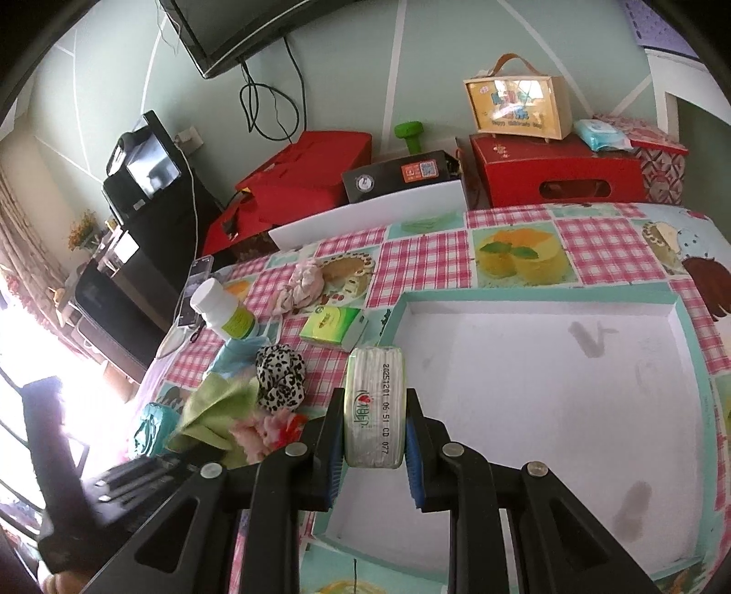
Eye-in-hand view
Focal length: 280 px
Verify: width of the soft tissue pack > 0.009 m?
yes
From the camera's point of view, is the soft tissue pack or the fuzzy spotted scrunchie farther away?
fuzzy spotted scrunchie
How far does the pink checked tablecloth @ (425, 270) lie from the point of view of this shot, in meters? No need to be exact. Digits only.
0.33
